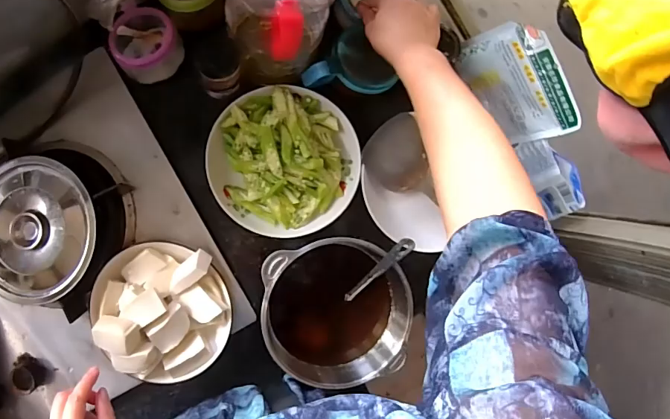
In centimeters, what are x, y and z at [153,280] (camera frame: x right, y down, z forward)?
(-21.7, 8.1, 51.7)

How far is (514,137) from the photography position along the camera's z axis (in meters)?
0.576

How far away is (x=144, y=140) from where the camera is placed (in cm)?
55.5

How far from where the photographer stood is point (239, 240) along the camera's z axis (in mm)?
594

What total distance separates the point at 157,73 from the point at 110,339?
1.114ft

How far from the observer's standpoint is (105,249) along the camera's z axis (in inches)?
20.15

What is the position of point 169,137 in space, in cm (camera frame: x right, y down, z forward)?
(-21.3, -10.1, 57.6)

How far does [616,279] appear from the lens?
47.5 centimetres

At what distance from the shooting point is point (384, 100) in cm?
60.9

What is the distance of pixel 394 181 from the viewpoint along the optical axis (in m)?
0.588

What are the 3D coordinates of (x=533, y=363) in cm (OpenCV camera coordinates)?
(11.4, 7.9, 23.1)

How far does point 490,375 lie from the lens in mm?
238

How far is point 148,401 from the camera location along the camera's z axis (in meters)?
0.570
